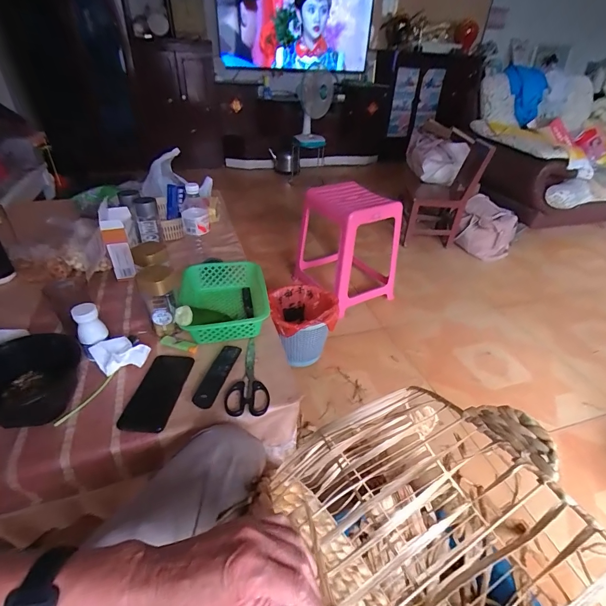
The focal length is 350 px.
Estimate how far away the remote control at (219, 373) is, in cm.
65.5
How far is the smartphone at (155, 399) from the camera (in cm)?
62.7
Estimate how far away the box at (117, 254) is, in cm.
88.1
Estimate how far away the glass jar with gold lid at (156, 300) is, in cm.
72.3
